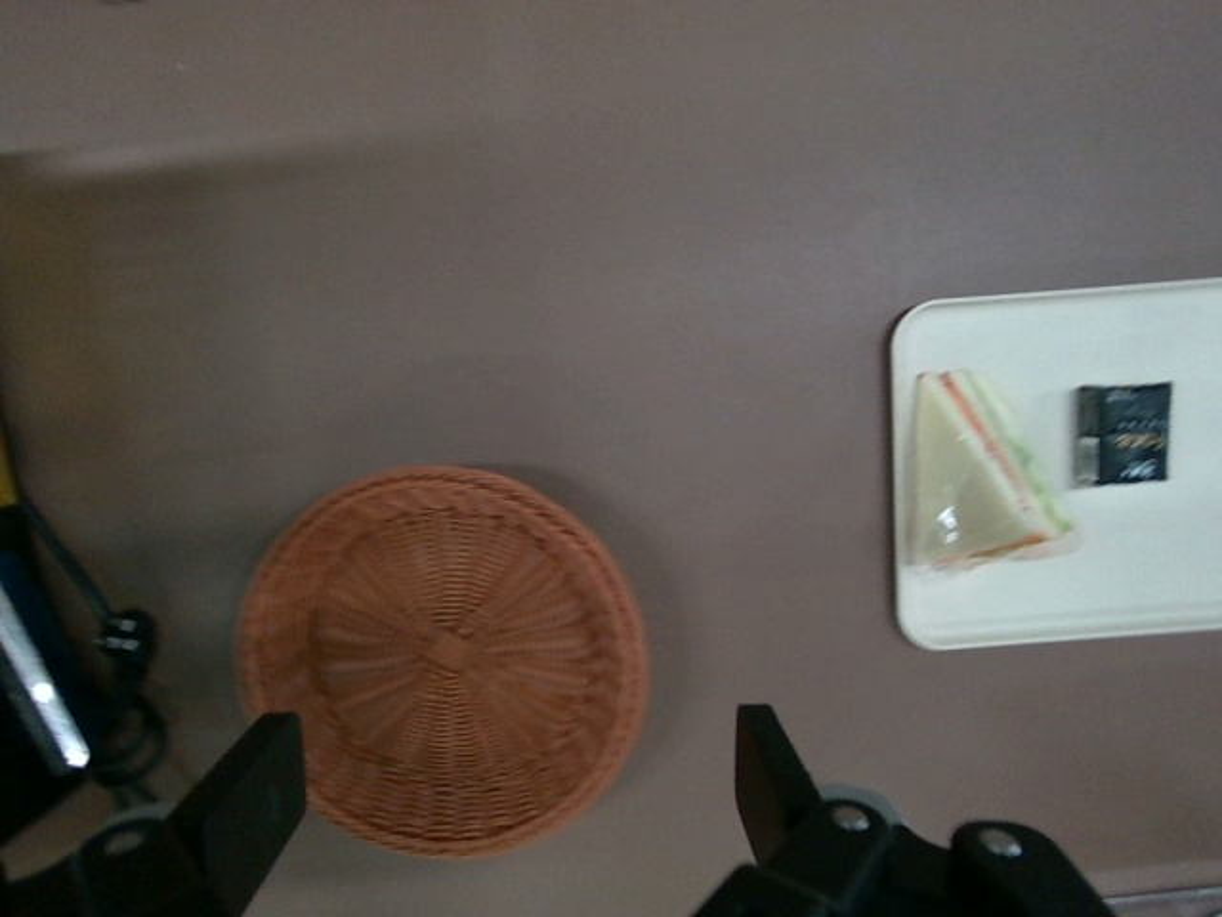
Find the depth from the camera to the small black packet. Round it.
53cm

